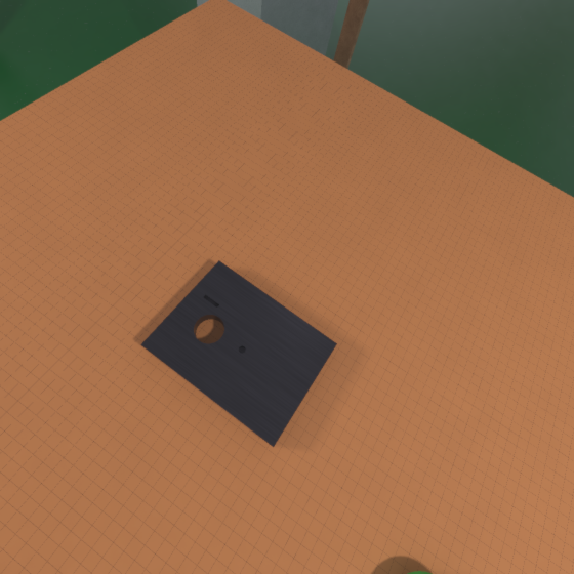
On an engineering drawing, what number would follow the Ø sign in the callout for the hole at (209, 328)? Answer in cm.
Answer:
3.2
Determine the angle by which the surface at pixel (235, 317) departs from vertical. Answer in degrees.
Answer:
90
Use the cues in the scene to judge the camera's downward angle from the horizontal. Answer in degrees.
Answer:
66
